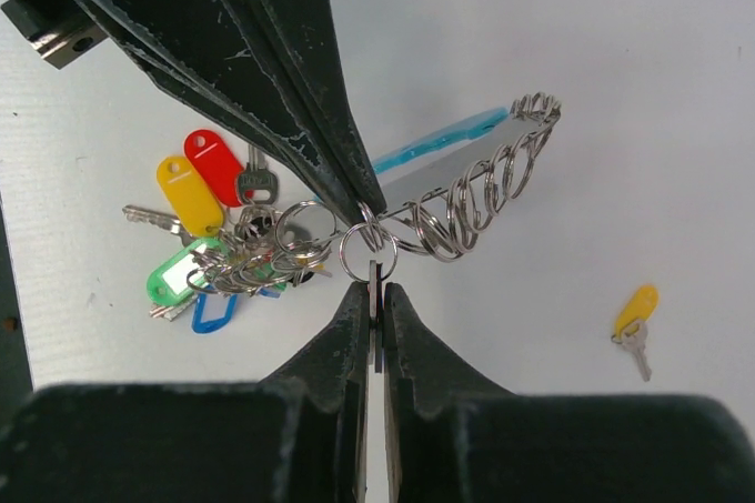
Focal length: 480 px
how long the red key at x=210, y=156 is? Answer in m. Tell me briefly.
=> That's around 0.040 m.
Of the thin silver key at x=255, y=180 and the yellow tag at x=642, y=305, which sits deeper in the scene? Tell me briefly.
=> The yellow tag is farther.
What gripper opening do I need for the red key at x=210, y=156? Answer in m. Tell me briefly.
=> My estimate is 0.022 m.
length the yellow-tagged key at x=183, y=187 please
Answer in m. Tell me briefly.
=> It's about 0.050 m long.
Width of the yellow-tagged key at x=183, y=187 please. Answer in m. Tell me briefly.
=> That'd be about 0.021 m.
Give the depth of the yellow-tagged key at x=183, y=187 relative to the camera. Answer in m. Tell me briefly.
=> It's 0.265 m away.
